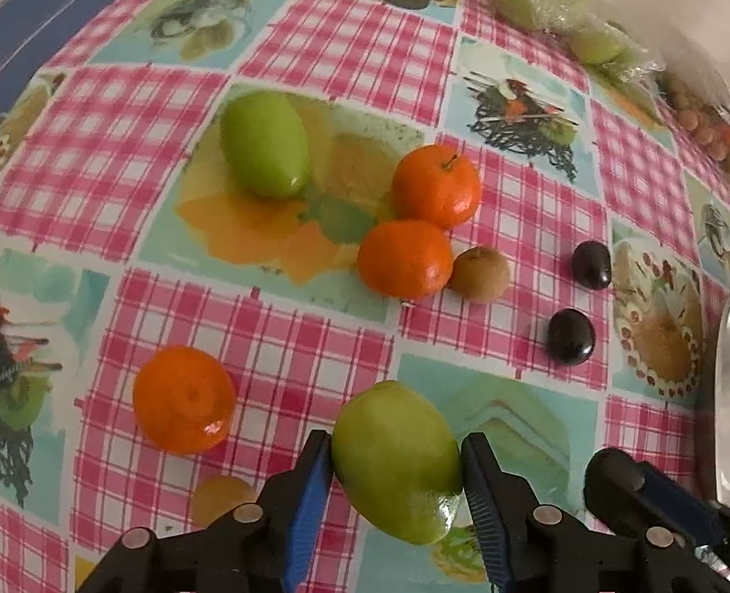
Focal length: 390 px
Input: What's nearer the camera in this picture, the green mango at (x=399, y=462) or the brown kiwi at (x=479, y=272)?
Output: The green mango
Input: What's nearer the camera in this picture, the surface at (x=445, y=191) or the surface at (x=385, y=213)?
Output: The surface at (x=445, y=191)
Input: What's nearer the camera in this picture, the surface at (x=419, y=360) or the surface at (x=276, y=30)?
Output: The surface at (x=419, y=360)
Input: What's nearer the camera in this picture, the surface at (x=696, y=281) or the surface at (x=212, y=151)?
Output: The surface at (x=212, y=151)
